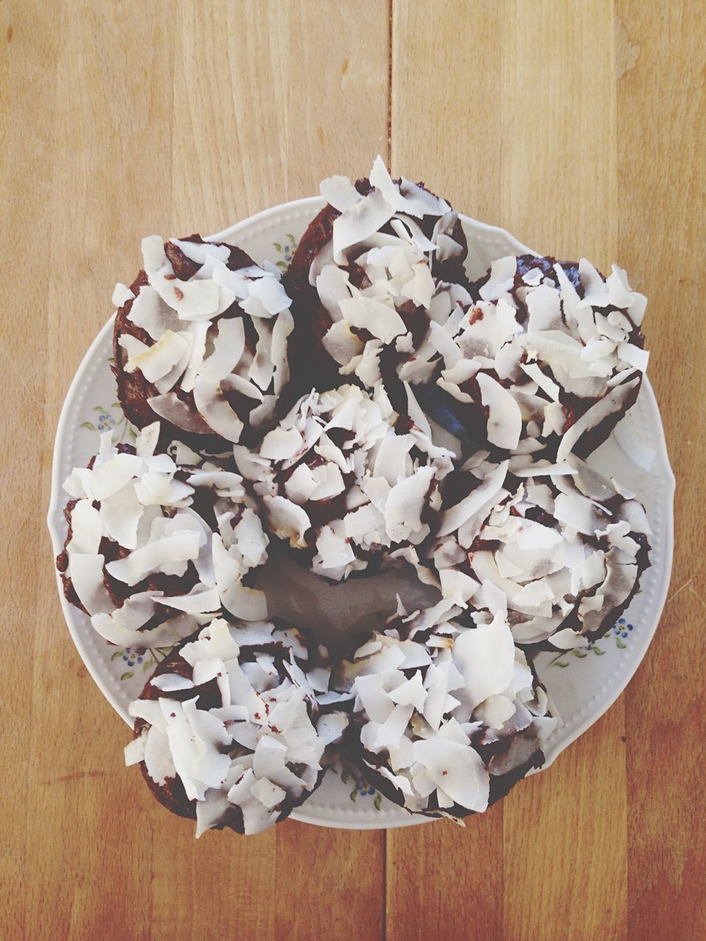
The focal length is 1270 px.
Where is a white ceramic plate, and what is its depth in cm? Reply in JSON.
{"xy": [561, 673], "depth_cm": 51.1}
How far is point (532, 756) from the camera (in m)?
0.464
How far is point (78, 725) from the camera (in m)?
0.542
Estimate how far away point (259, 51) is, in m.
0.551
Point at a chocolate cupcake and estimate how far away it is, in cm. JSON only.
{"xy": [373, 283], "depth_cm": 46.2}
